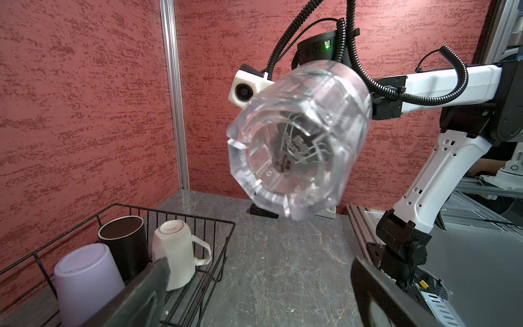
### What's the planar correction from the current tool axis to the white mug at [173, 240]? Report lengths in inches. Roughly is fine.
left: 6, then down: 8

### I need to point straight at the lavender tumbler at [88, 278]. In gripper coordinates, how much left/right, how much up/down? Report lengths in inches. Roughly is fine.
left: 10, then down: 7

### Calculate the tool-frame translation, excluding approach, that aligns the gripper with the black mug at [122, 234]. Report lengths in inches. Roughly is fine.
left: 11, then down: 8

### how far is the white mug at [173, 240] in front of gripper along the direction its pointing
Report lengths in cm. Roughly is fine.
19

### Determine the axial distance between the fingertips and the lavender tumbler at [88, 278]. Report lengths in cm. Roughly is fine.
10

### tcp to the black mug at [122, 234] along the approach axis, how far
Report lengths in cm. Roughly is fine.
22

